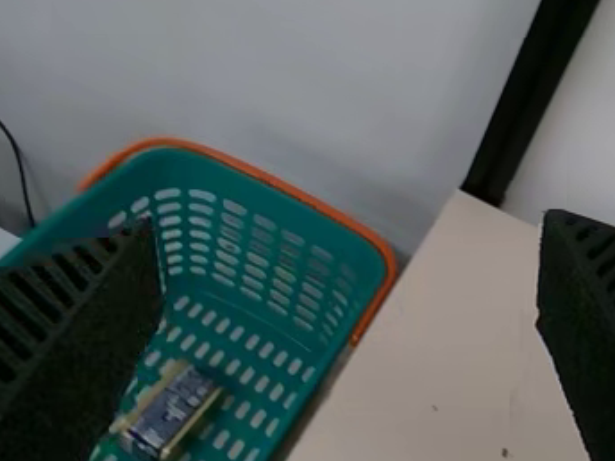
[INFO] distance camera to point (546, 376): 534 mm
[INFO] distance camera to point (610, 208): 651 mm
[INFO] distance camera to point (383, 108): 714 mm
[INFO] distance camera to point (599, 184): 642 mm
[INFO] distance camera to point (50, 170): 1101 mm
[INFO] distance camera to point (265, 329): 788 mm
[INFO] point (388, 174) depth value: 770 mm
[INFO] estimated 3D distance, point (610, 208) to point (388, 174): 240 mm
